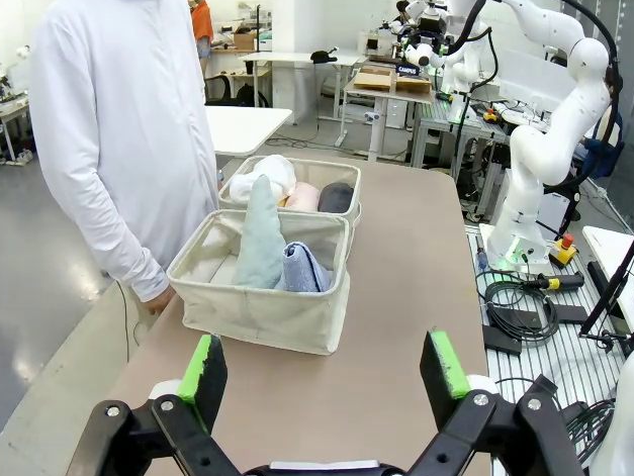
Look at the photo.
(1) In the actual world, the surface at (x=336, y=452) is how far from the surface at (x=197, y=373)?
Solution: roughly 0.424 m
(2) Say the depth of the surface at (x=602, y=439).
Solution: The surface at (x=602, y=439) sits about 0.506 m away.
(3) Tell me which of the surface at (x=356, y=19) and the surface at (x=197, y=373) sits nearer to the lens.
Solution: It looks like the surface at (x=197, y=373) is nearer.
